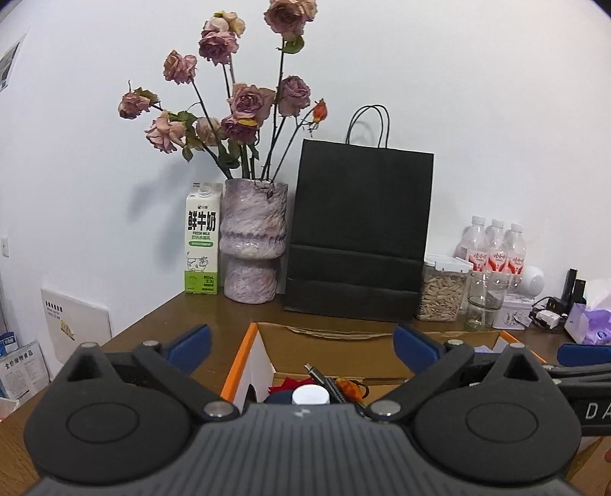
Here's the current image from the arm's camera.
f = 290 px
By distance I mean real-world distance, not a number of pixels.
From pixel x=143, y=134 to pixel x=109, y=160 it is fifteen centimetres.
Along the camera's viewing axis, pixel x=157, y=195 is sixty-six centimetres out.
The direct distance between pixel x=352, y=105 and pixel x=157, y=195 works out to fifty-three centimetres.
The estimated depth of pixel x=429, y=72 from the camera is fifty-four centimetres.
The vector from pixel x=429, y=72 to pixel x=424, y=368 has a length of seventy centimetres.
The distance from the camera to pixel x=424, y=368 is ten centimetres.
